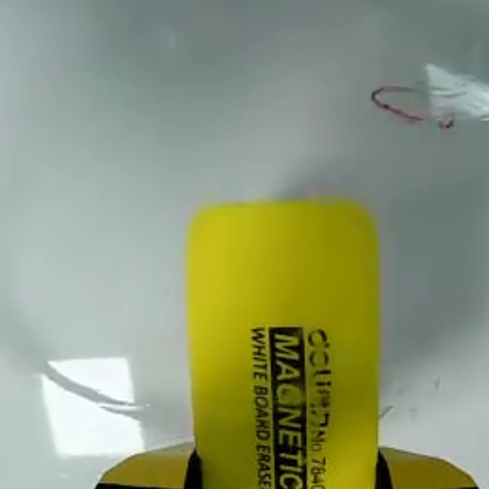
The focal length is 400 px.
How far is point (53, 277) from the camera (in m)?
0.171
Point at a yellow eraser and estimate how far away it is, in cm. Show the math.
Pixel: (281, 271)
Endpoints: (192, 391), (377, 391)
Apparent size = 377 - 192 = 185 px
Real size: about 4.3 cm
Distance from the camera = focal length * real size / apparent size = 400 * 4.3 / 185 = 9.3 cm
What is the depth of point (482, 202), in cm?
19.4
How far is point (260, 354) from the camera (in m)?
0.089
